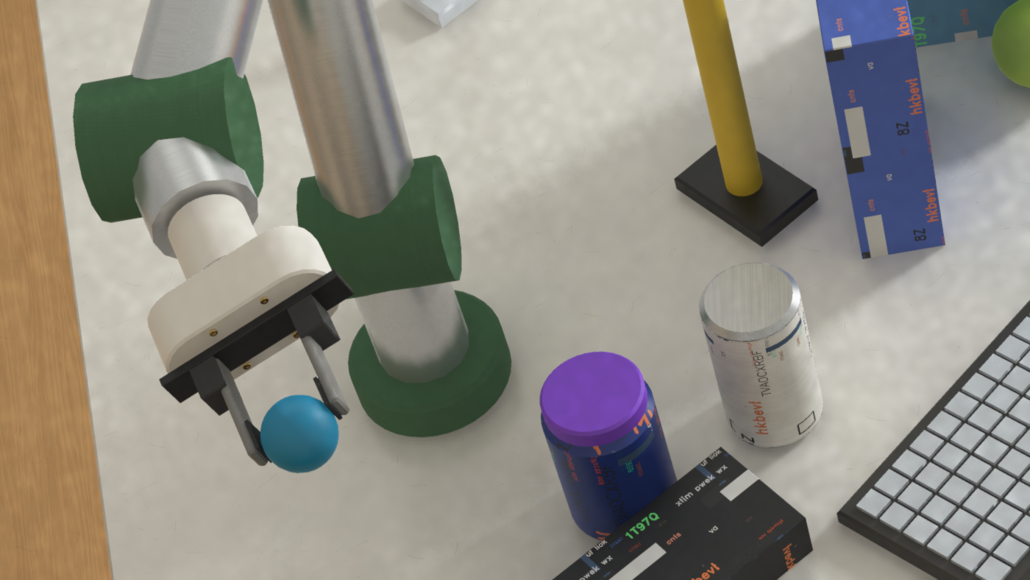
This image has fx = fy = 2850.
Q: Measure how far the can at (761, 354) and the surface at (752, 520) are from each other. Round it. Reply in plain English.
A: Estimated: 0.1 metres.
Q: Measure how far the ball at (299, 433) and the jar at (604, 440) are from each other. Round it. Reply in plain English.
A: Estimated: 0.3 metres.
Q: Measure how far the box at (881, 124) and the surface at (436, 145) are from each other. Round it. Reply in plain English.
A: Estimated: 0.4 metres.
Q: Measure how far the surface at (751, 26) and the surface at (989, 271) are from each other. Round it. Reply in plain English.
A: Estimated: 0.3 metres.
Q: Measure how far the surface at (255, 547) and the surface at (893, 344) are from each other. Round it. Reply in plain English.
A: Estimated: 0.5 metres.
Q: What distance is the box at (881, 124) from the camera at? Round it. Reply in plain English.
A: Close to 1.9 metres.
Q: Compare the jar at (604, 440) with the surface at (436, 145): which one is closer to the camera? Reply in plain English.
A: The nearer one is the jar at (604, 440).
Q: Checking: how far is the can at (761, 354) from my camera right now? Round it. Reply in plain English.
A: 1.8 metres or so.
